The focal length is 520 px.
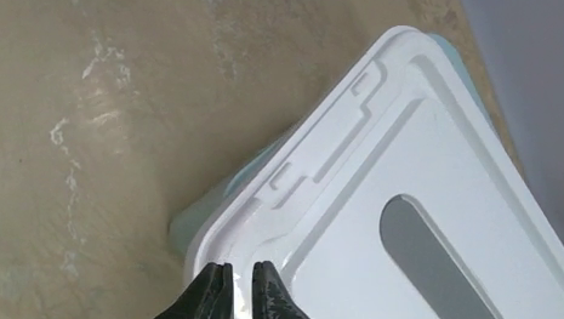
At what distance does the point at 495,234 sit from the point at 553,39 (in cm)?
34.3

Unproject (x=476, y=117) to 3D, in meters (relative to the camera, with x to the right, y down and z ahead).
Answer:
(0.120, -0.026, 0.327)

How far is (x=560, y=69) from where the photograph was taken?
580 millimetres

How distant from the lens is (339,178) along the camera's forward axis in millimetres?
254

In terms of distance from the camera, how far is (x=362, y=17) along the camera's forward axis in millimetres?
516

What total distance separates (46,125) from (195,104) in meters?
0.110

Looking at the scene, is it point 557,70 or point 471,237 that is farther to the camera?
point 557,70

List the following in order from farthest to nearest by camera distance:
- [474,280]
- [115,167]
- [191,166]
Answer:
[191,166], [115,167], [474,280]

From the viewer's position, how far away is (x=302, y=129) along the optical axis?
0.256 m

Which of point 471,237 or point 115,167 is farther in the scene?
point 115,167

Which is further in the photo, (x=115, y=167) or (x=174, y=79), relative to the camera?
(x=174, y=79)

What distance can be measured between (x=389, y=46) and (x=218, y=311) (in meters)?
0.213

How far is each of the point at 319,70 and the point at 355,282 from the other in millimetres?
262

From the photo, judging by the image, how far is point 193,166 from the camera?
0.392 m

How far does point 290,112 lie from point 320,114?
18.9cm

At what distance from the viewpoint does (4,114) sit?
1.064ft

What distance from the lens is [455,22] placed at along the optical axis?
60.1 cm

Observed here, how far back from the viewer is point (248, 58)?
1.424 feet

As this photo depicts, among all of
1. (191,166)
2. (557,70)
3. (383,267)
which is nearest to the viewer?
(383,267)

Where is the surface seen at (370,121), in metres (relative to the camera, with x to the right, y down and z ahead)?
(0.045, -0.019, 0.272)

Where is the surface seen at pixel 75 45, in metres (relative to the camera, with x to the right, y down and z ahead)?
(-0.141, -0.077, 0.356)

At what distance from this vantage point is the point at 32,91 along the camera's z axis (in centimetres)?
33.6

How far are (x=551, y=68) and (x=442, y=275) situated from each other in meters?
0.396
